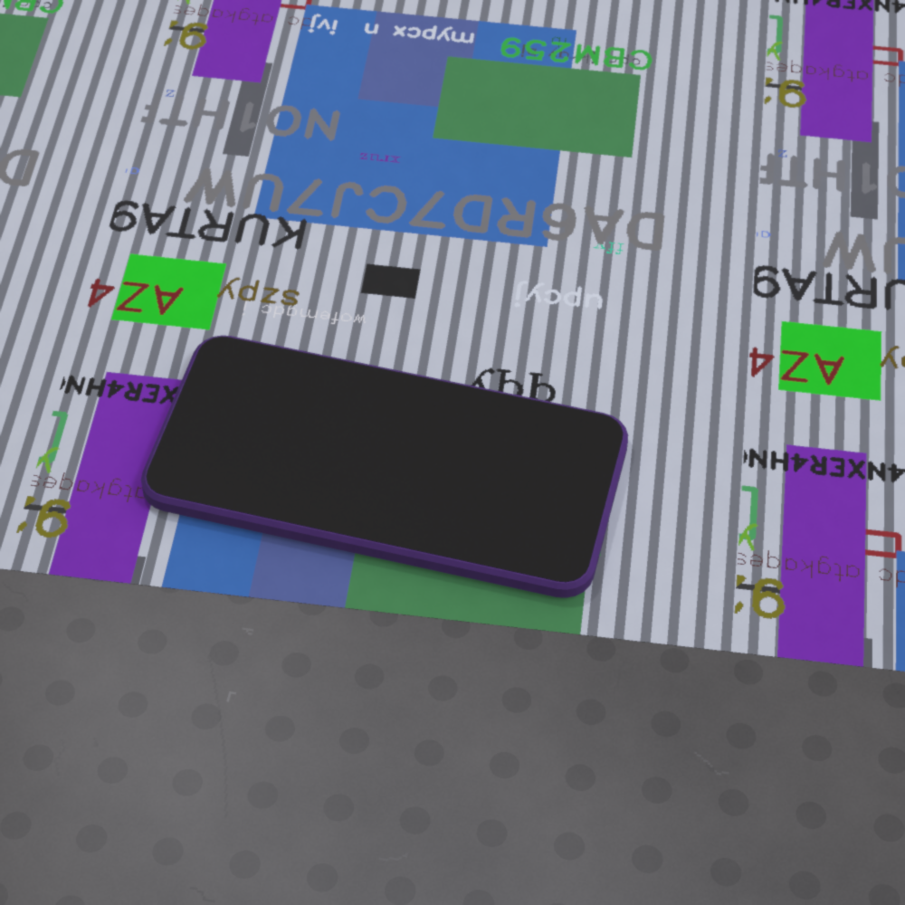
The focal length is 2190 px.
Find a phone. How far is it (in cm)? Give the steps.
Position in the image: (389, 465)
Edge pixels: (167, 414), (610, 511)
Span in the image = sqrt((610 - 167)^2 + (511 - 414)^2) = 453 px
Physical span ≈ 15.9 cm
Distance = focal length * physical span / span in the image = 2190 * 15.9 / 453 = 76.9 cm
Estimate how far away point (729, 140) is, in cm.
86.6
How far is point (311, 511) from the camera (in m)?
0.74
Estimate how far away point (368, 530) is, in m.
0.74
